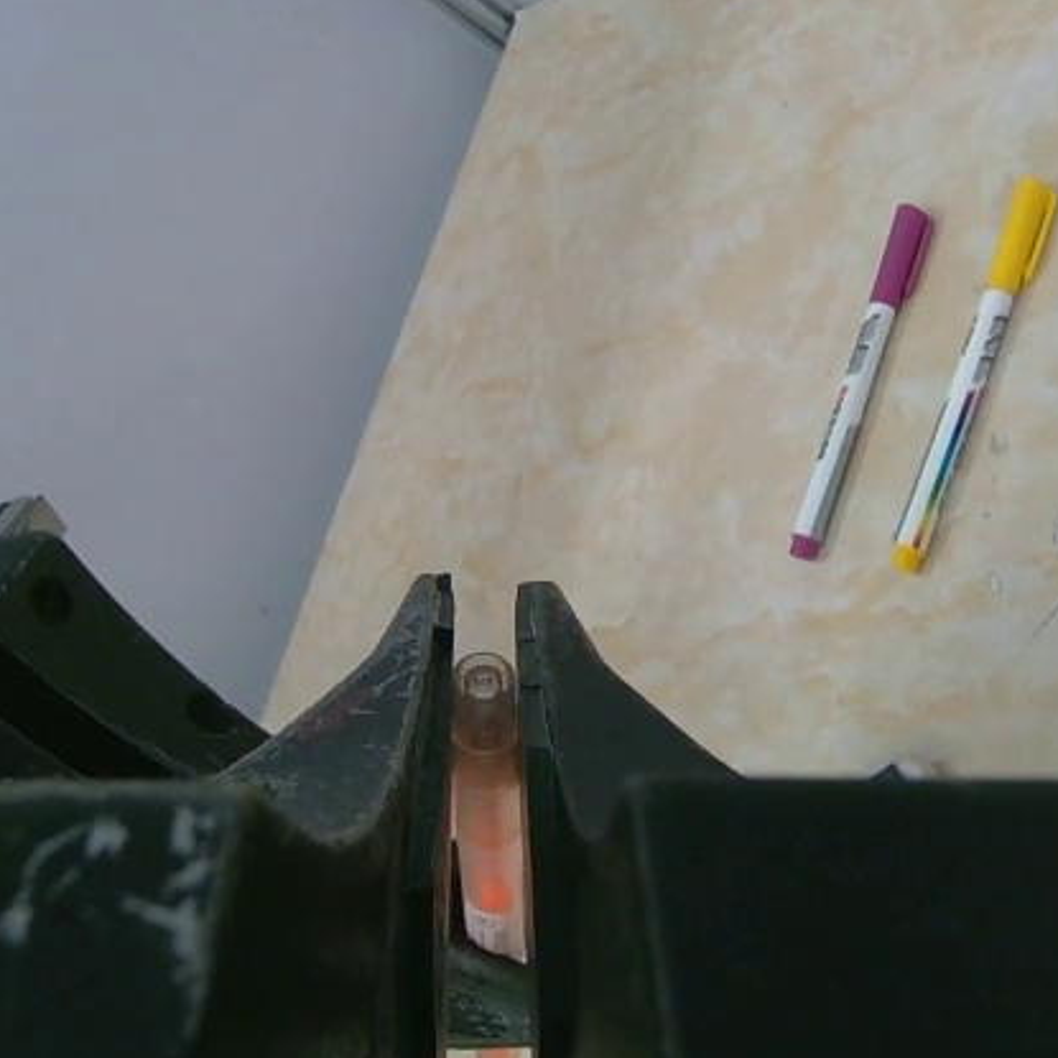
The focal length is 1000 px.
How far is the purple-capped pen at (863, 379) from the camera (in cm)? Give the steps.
Physical size ~ 13.8 cm
Edges: (805, 559), (918, 210)
Apparent size = sqrt((918 - 805)**2 + (559 - 210)**2) = 367 px
Distance = focal length * physical size / apparent size = 1000 * 13.8 / 367 = 37.6 cm
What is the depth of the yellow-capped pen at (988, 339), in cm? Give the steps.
Physical size ~ 13.9 cm
Edges: (909, 569), (1042, 183)
Apparent size = sqrt((1042 - 909)**2 + (569 - 183)**2) = 408 px
Distance = focal length * physical size / apparent size = 1000 * 13.9 / 408 = 34.1 cm
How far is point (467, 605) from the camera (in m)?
0.534
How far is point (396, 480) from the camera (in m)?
0.656
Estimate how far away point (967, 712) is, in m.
0.298
